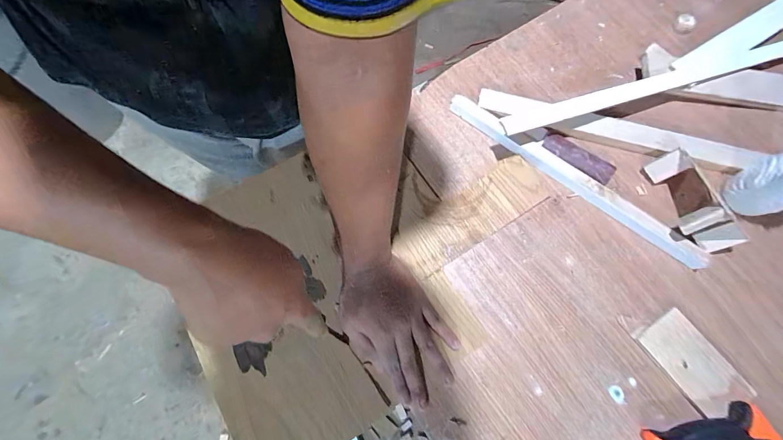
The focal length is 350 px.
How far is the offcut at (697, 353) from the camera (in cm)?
40.6
